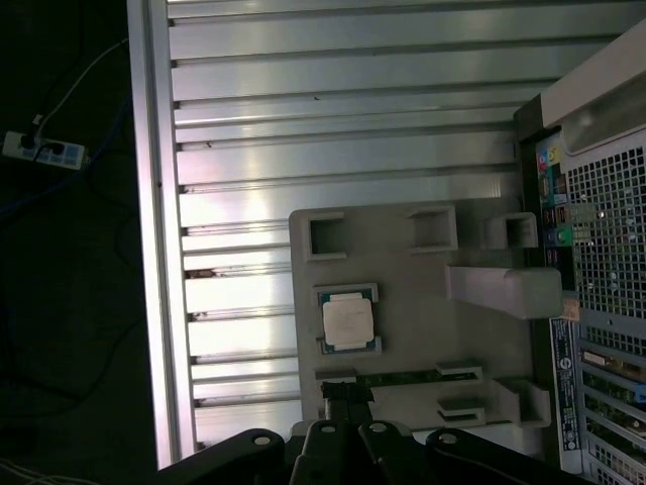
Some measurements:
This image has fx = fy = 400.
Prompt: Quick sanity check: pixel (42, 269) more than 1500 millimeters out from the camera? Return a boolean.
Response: False

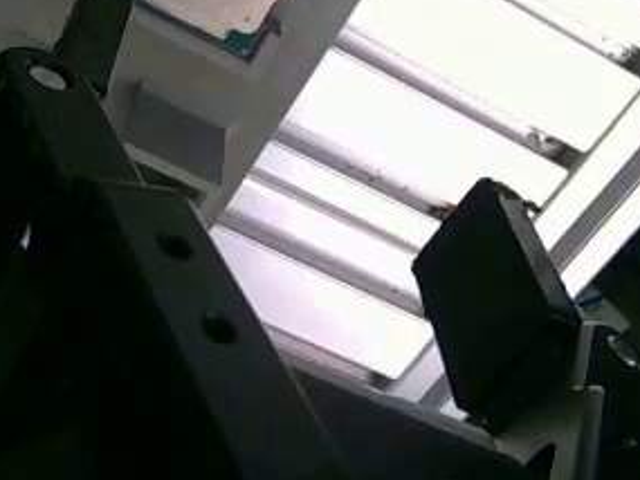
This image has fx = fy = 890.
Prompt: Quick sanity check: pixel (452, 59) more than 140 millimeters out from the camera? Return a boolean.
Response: True

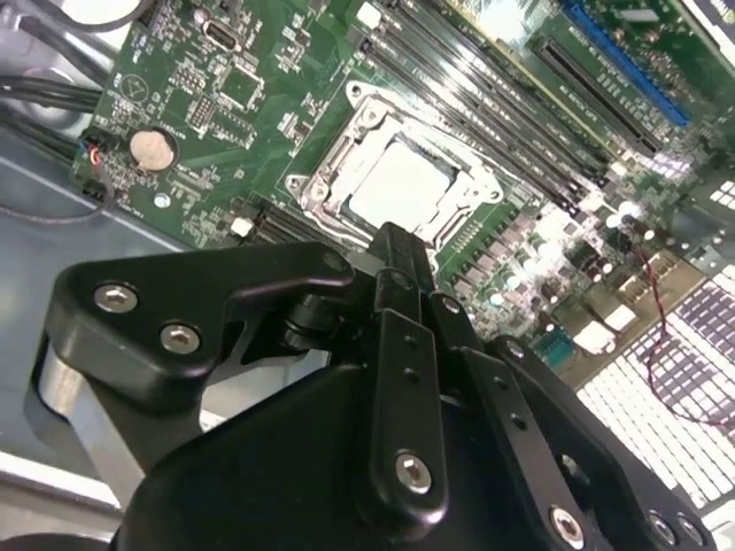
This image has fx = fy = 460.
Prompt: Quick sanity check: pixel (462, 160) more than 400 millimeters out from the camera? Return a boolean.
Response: False

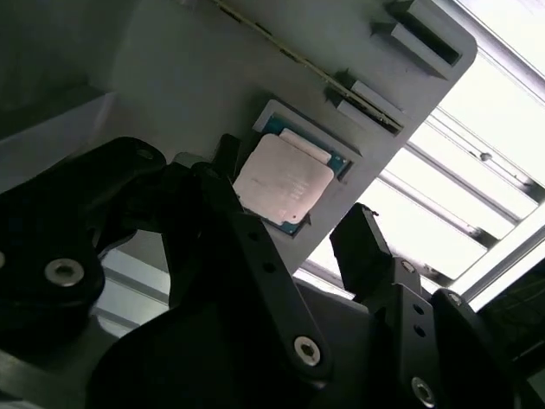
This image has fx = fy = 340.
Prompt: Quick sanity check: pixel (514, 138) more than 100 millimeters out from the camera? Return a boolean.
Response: True

